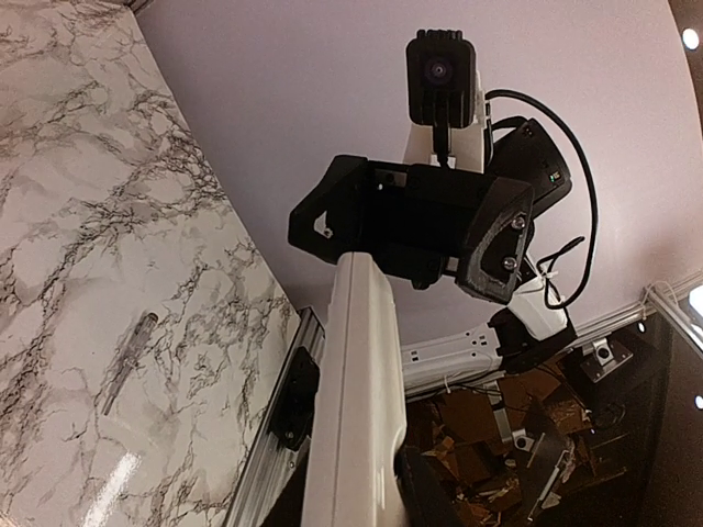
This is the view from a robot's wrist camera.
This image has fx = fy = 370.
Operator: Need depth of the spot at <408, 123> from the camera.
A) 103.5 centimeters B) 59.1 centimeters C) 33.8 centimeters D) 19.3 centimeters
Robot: B
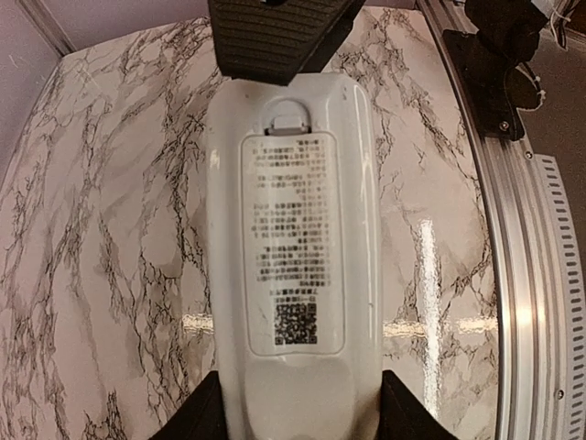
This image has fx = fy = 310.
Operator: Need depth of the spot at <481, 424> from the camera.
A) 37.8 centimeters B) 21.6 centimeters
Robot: B
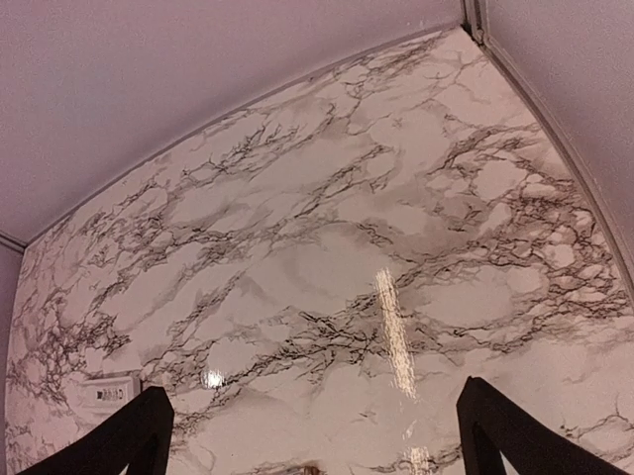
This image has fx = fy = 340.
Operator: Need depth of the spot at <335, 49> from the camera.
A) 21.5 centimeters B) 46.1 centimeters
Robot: B
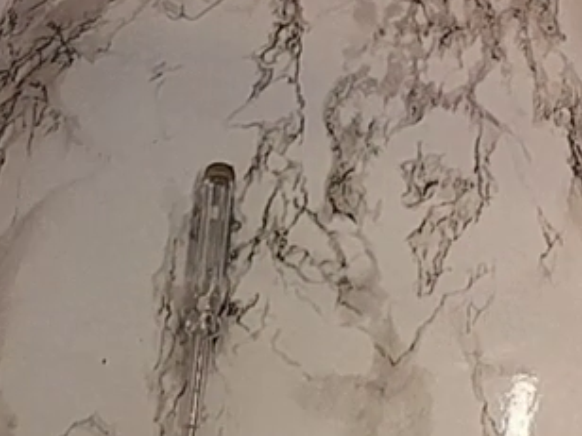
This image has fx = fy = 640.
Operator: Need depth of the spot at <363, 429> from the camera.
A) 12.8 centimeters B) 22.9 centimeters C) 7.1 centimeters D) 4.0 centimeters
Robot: B
